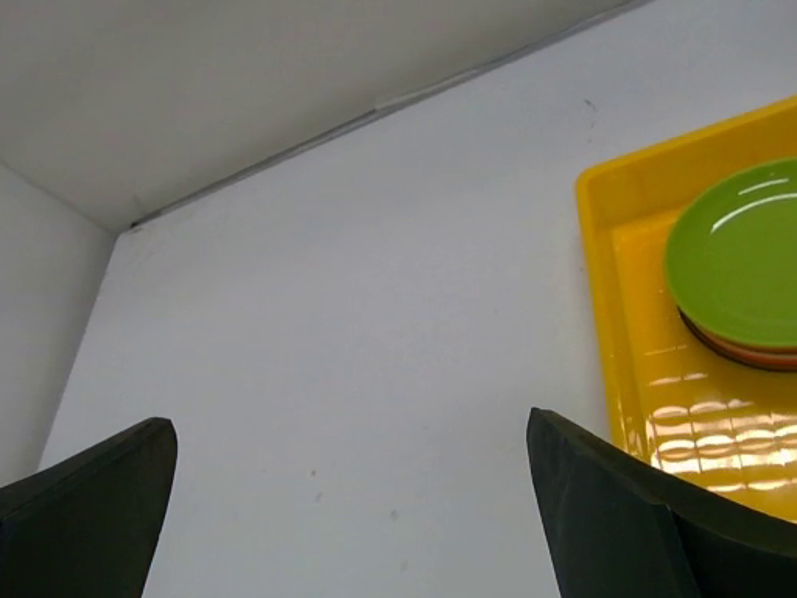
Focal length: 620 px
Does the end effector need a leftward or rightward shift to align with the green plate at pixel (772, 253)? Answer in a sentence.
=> Horizontally, the green plate at pixel (772, 253) is offset from the gripper to the right.
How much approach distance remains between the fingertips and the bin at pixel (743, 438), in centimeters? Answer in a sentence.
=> Ignoring sideways offset, the bin at pixel (743, 438) is ahead of the fingertips along the approach axis by 14.0 cm.
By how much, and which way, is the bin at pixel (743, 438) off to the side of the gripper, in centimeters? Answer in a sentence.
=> The horizontal offset in the image from the tool tip to the bin at pixel (743, 438) is 26.3 cm right.
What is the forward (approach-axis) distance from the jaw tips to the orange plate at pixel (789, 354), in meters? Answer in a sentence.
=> Projected onto the approach axis, the distance from the fingertips to the orange plate at pixel (789, 354) comes to 0.167 m.
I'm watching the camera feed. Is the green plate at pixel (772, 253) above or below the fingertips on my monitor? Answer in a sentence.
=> The green plate at pixel (772, 253) appears above the fingertips in the photo.
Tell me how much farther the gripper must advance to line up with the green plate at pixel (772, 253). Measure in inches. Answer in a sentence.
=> Along the gripper's pointing direction, the green plate at pixel (772, 253) lies ahead of the fingertips by 9.2 in.
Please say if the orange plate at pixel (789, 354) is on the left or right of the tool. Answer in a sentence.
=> To bring the tool in line with the orange plate at pixel (789, 354), nudge it right.
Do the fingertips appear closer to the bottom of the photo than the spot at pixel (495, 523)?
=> No.
